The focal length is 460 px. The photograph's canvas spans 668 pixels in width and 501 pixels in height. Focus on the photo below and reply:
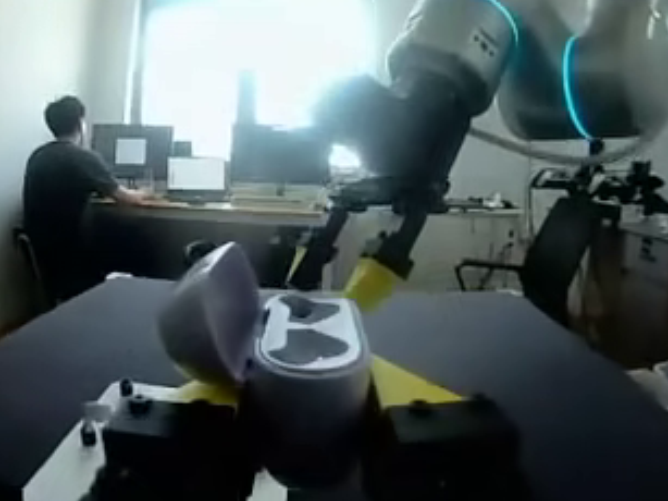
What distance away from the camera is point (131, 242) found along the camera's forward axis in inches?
85.10

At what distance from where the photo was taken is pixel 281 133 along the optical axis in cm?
248.6

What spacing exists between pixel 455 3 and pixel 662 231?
1.583 meters

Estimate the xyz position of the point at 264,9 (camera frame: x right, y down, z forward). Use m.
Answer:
(-0.426, -1.488, 2.547)

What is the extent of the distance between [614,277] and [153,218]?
2.188 meters

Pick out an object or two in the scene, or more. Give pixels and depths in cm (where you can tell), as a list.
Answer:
- earbud case (292,384): 8.9 cm
- lid (205,310)

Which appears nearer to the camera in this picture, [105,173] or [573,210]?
[573,210]

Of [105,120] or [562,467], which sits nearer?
[562,467]

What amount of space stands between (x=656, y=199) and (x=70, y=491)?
213.4 cm

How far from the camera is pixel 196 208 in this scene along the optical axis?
6.754 feet

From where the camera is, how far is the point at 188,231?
220.3cm

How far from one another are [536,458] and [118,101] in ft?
9.963

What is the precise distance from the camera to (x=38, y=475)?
8.67 inches

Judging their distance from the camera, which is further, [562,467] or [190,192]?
[190,192]

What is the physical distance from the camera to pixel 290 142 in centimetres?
248.9

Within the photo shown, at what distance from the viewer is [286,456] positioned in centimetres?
9.4

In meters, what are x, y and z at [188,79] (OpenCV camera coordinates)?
(-0.926, -1.070, 2.656)

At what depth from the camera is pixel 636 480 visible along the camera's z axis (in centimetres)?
23.8
